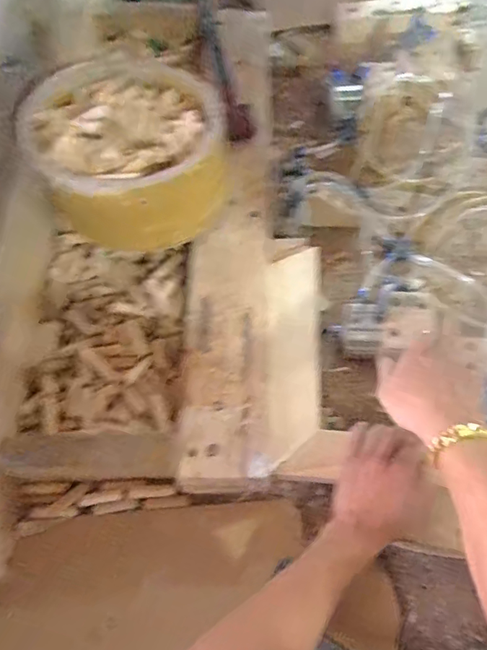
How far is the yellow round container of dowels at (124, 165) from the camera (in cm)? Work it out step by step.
Edge pixels: (22, 154), (229, 154)
Physical size ≈ 25.4 cm
Size in the image = 229 - 22 = 207 px
Focal length ≈ 490 px
Distance from the camera = focal length · physical size / size in the image = 490 · 25.4 / 207 = 60.1 cm
